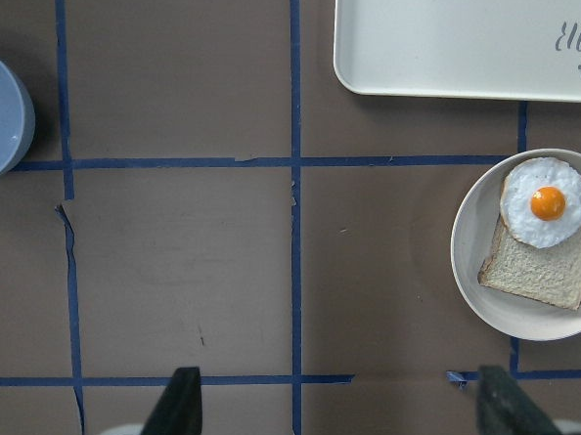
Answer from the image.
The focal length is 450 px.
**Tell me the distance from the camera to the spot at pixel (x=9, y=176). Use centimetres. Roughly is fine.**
48 cm.

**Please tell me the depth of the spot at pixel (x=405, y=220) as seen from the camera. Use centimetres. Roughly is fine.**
48 cm.

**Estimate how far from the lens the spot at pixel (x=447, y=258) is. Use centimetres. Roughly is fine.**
48 cm.

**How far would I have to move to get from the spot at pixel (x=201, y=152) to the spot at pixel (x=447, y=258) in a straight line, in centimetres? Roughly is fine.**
29 cm.

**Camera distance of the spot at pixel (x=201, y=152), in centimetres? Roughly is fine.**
48 cm.

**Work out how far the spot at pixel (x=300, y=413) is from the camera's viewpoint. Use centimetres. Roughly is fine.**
50 cm.

